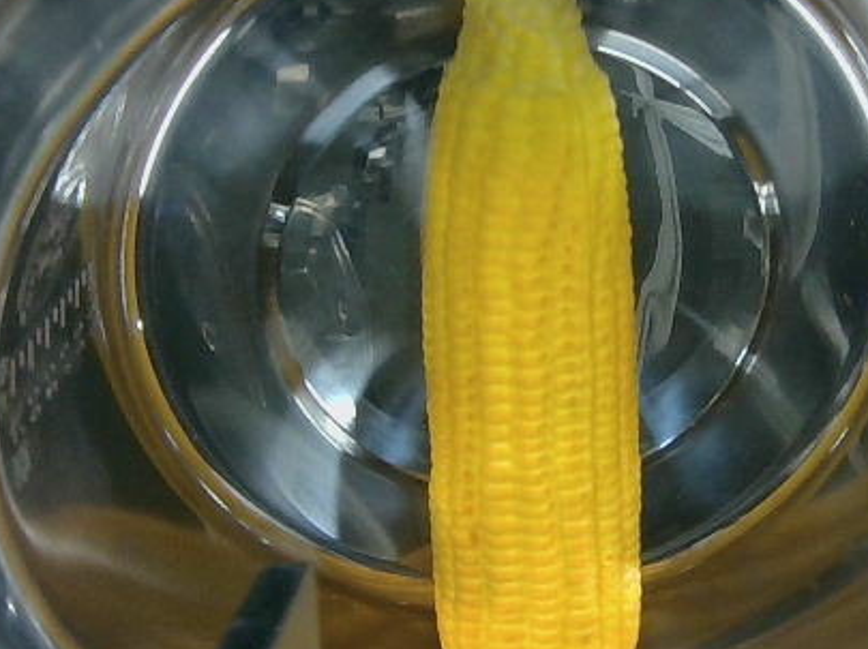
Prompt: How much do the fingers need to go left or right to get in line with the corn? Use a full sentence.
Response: Laterally, the corn lies away from the gripper tips by 0.012 meters to the left.

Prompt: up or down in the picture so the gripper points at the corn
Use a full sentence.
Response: Judging by the wrist camera, the tool tip reaches alignment with the corn by moving up.

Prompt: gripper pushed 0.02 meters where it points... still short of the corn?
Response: Yes.

